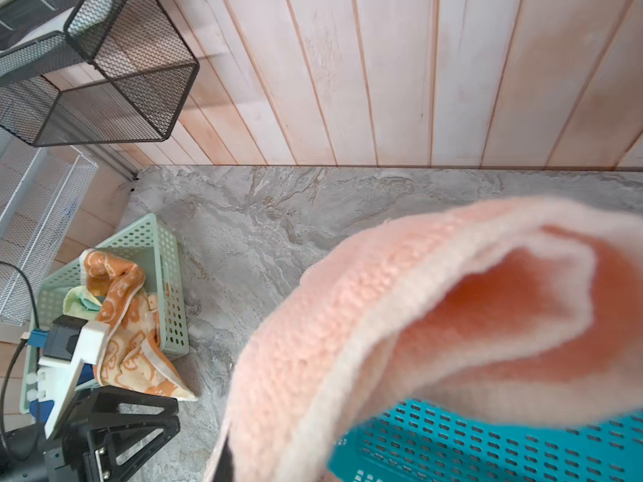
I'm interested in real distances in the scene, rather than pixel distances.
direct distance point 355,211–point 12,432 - 47.8 cm.
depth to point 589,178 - 44.3 cm.
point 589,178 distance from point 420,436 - 35.1 cm.
